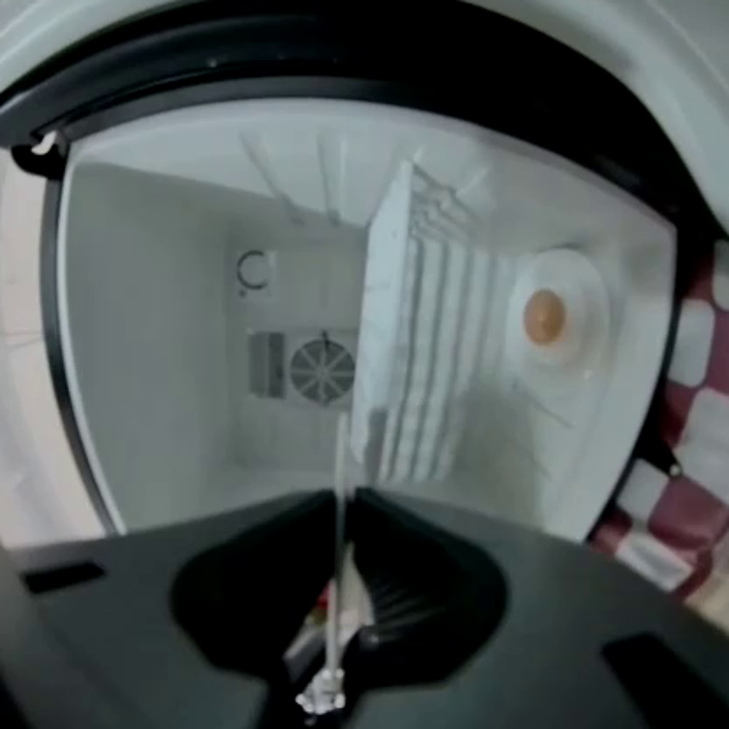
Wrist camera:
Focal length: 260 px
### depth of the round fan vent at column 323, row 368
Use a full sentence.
Looking through the camera, the round fan vent at column 323, row 368 is about 12.9 inches away.

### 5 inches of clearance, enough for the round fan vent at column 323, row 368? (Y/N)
Y

